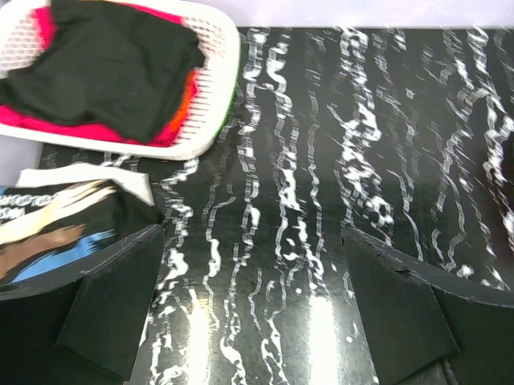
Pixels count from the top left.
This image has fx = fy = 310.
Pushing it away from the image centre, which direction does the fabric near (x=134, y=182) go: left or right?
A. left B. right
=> A.
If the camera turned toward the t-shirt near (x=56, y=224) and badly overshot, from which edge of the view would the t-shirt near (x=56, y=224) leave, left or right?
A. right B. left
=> A.
